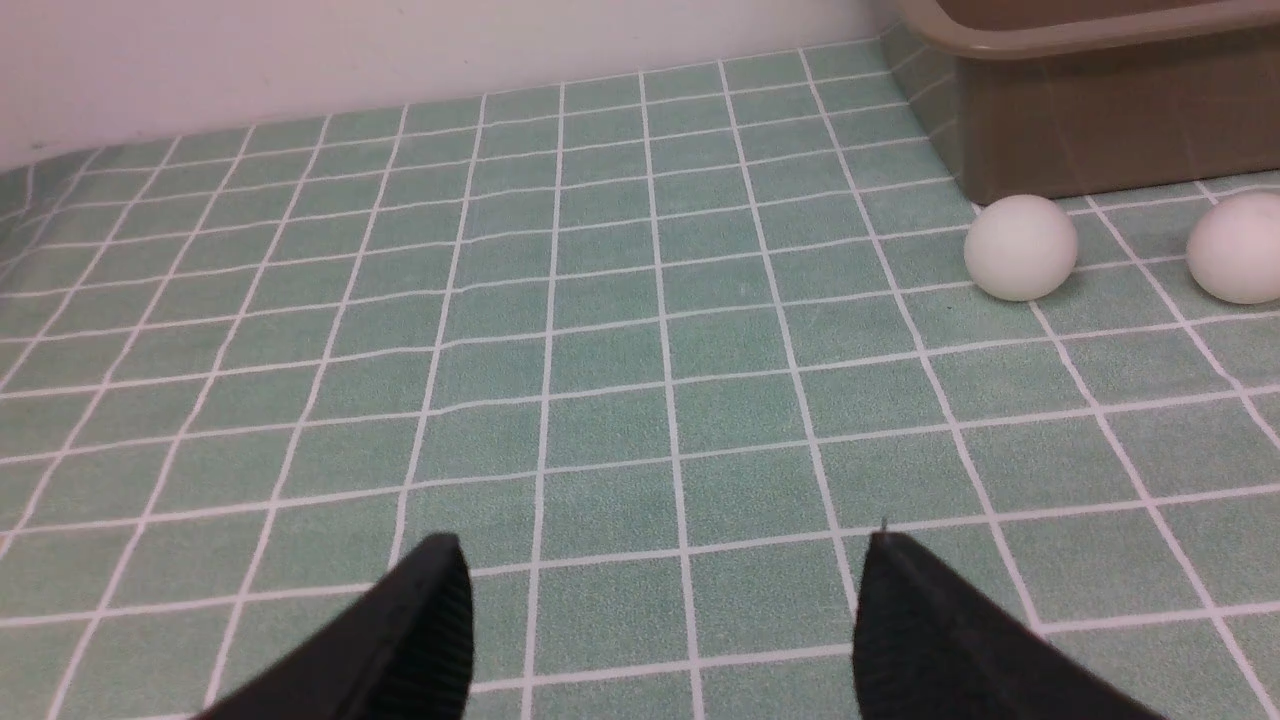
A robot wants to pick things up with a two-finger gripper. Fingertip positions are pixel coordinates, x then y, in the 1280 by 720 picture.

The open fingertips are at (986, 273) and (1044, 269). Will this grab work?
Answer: No

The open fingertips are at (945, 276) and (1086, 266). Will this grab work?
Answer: Yes

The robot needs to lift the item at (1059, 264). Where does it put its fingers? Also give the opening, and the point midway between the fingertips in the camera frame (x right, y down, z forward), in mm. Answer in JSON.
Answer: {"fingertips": [[933, 263], [1099, 284]], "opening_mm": 61, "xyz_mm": [146, -38, 357]}

